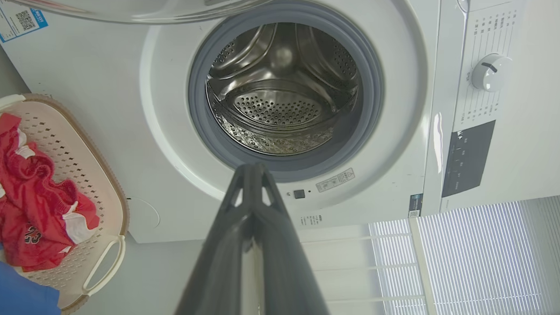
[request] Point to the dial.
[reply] (490, 72)
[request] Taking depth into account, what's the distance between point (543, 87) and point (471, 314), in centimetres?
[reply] 171.7
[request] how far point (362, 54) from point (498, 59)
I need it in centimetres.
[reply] 20.9
